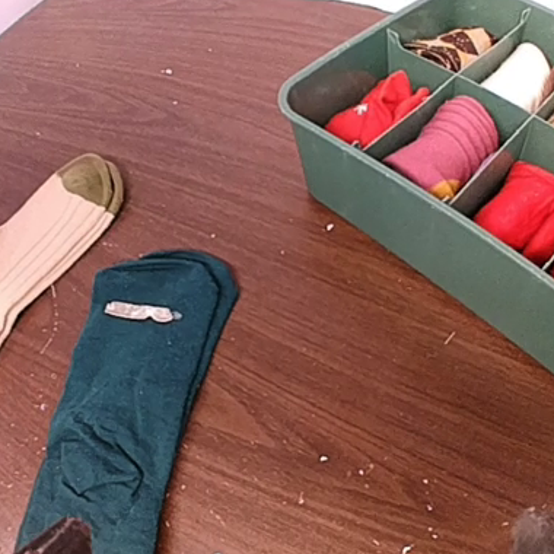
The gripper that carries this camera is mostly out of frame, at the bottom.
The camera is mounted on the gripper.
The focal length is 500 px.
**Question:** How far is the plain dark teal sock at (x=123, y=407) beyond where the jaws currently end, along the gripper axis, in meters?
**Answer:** In the gripper's forward direction, the gap from the tips to the plain dark teal sock at (x=123, y=407) measures 0.155 meters.

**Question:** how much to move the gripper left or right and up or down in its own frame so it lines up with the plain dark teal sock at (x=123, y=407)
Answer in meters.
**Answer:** The in-plane displacement from the gripper axis to the plain dark teal sock at (x=123, y=407) amounts to 0.101 meters to the left and 0.082 meters down.

